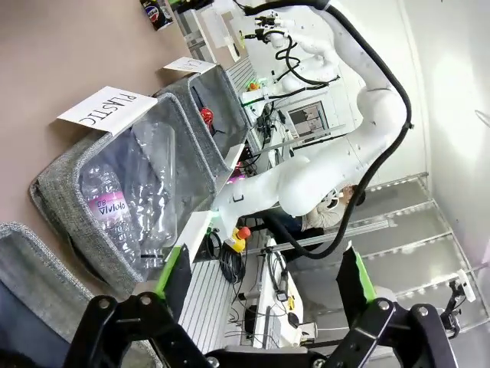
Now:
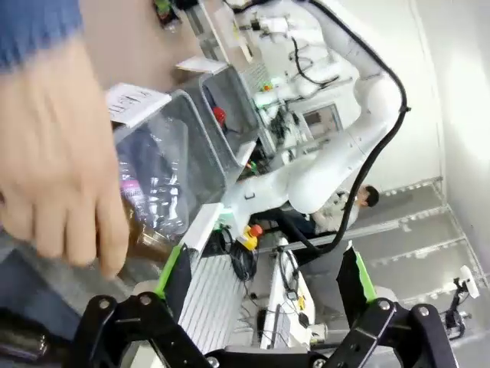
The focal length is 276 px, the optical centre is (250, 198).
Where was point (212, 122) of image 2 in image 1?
[200, 124]
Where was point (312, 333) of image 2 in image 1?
[302, 333]
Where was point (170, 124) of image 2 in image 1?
[156, 128]
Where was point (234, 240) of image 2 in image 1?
[222, 243]
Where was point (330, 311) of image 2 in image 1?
[317, 307]
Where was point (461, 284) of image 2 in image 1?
[457, 288]
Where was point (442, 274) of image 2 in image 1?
[430, 269]
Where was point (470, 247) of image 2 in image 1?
[457, 241]
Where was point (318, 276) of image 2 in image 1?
[304, 272]
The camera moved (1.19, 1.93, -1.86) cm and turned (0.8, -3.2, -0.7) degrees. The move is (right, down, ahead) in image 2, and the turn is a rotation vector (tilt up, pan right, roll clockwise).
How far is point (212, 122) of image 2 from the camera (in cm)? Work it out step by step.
Match in image 1: (200, 124)
Lens distortion: small
Corrected for the turn = (200, 124) rotated by (-0.8, 3.2, 0.7) degrees = (217, 128)
Parallax in y = 128 - 122 = 6 px, too small to triangulate
Depth by eye ≈ 56.5 cm
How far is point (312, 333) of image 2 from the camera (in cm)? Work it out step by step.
Match in image 1: (302, 333)
Lens distortion: too large to triangulate
Depth by eye ≈ 125.0 cm
